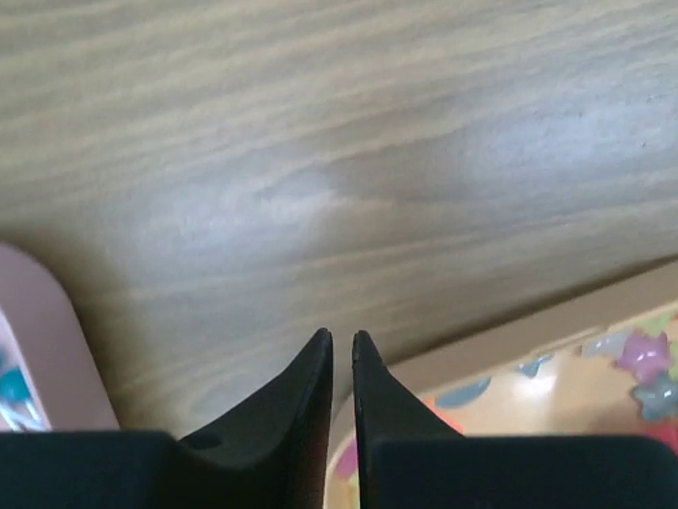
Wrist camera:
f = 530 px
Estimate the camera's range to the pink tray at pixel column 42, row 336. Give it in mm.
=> 178
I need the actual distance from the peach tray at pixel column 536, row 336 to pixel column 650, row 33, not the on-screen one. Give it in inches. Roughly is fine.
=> 5
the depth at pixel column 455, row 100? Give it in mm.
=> 193
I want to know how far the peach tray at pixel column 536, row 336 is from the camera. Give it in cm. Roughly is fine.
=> 17
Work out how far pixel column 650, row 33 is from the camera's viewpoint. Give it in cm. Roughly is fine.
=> 19
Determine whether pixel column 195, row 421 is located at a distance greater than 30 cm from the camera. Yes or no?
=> No.
